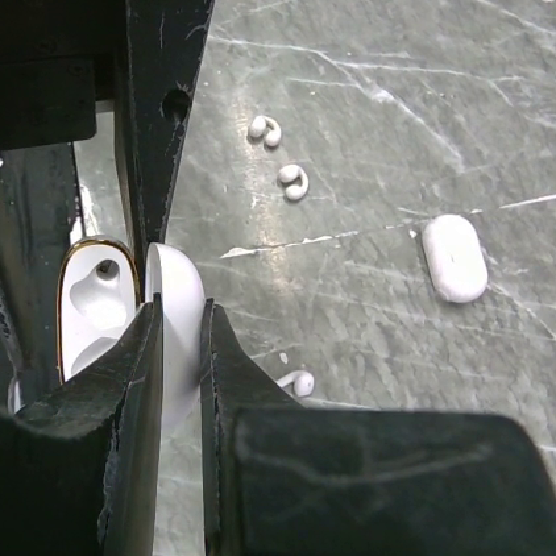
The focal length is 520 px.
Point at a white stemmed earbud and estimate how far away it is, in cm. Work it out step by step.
Location: (293, 175)
Opposite edges: (287, 165), (301, 197)
Span in pixels = √((301 - 287)² + (197 - 165)²) = 35 px
True span ≈ 2.8 cm
Depth = focal length · true span / span in pixels = 520 · 2.8 / 35 = 41.6 cm
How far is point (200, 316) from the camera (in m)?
0.140
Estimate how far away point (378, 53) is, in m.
0.444
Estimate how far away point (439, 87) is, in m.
0.437
